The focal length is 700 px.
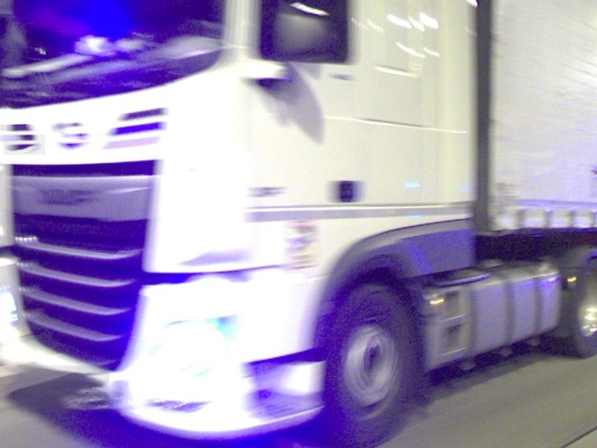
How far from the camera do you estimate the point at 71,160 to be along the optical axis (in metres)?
4.72

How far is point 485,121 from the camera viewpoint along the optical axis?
5703 millimetres

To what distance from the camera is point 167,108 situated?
405cm

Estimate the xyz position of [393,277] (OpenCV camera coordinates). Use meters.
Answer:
(0.60, 0.34, 4.93)

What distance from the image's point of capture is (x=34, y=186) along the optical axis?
5092 mm

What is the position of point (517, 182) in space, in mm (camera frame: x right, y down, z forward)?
(1637, -316, 5881)

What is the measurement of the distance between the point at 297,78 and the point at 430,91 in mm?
1379

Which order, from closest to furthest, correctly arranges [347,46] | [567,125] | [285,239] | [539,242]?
[285,239] < [347,46] < [567,125] < [539,242]

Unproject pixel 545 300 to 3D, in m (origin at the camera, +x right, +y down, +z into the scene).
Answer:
(2.02, 0.61, 6.53)

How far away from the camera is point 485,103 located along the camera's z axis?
5.77 m

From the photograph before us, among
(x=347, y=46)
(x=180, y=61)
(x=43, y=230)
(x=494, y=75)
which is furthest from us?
(x=494, y=75)

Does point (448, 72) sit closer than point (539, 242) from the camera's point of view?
Yes

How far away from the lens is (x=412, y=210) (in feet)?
15.3

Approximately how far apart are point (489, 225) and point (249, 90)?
2671mm

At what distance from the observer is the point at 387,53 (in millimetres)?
4508

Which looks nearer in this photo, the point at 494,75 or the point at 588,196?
the point at 494,75

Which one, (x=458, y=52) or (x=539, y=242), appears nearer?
(x=458, y=52)

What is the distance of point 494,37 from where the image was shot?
5.73 m

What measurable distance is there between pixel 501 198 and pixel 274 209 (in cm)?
259

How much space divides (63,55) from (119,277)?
6.07 ft

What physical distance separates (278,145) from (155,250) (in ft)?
3.25

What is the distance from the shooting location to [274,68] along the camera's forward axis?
372 cm

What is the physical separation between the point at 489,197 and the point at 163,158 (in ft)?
8.97
